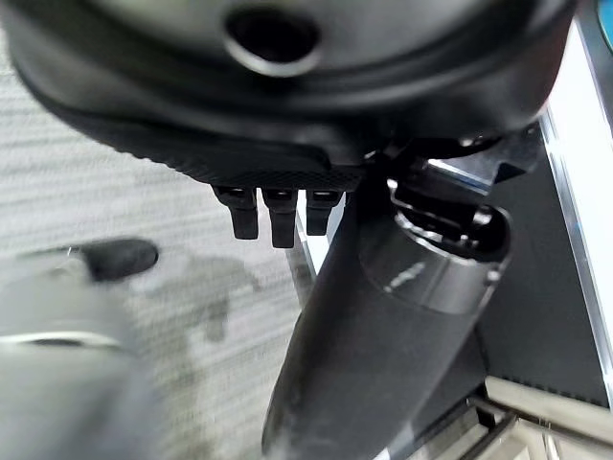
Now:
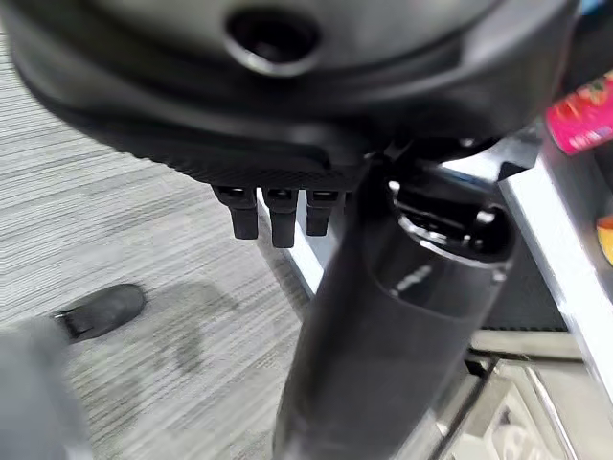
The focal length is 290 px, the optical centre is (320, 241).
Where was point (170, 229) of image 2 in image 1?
[196, 193]
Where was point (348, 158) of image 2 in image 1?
on the gripper
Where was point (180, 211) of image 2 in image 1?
hidden
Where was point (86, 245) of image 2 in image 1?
[113, 191]
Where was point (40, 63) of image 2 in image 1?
on the gripper
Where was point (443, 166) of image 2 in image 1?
moved
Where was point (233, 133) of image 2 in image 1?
on the gripper
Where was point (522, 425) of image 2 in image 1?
out of view
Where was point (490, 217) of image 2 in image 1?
on the gripper
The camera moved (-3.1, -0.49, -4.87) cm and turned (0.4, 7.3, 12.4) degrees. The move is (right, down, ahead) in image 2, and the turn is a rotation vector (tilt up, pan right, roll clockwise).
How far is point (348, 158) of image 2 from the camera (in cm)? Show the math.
Match in image 1: it moves with the camera, so can't triangulate
Depth by eye ≈ 6.2 cm
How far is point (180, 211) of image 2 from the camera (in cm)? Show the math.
Match in image 1: hidden, so can't triangulate
Depth by eye ≈ 61.5 cm
